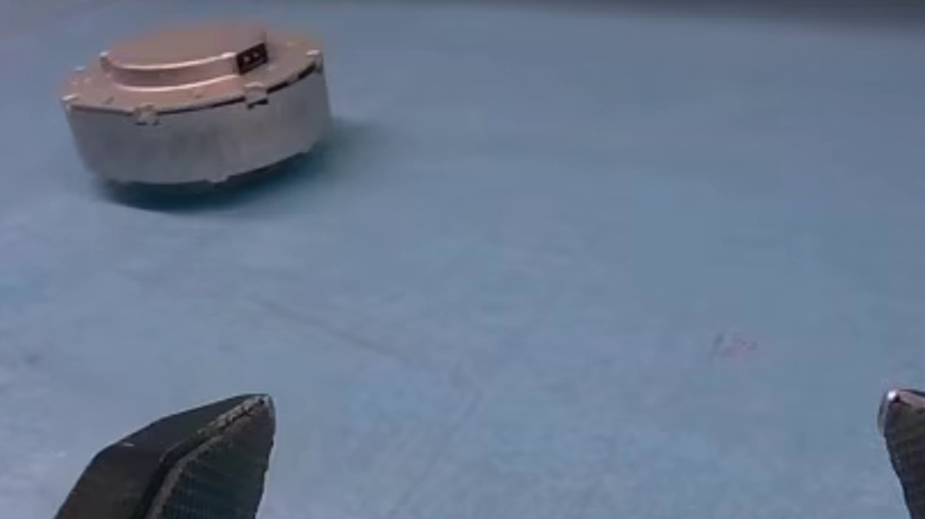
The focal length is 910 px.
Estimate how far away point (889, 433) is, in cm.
10.2
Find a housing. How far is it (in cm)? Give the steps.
Location: (197, 112)
Edges: (70, 124), (327, 86)
Size in pixels = √((327 − 70)² + (124 − 86)²) = 260 px
Real size ≈ 9.3 cm
Depth = focal length × real size / size in pixels = 910 × 9.3 / 260 = 32.5 cm
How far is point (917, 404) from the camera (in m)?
0.096
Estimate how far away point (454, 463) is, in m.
0.202
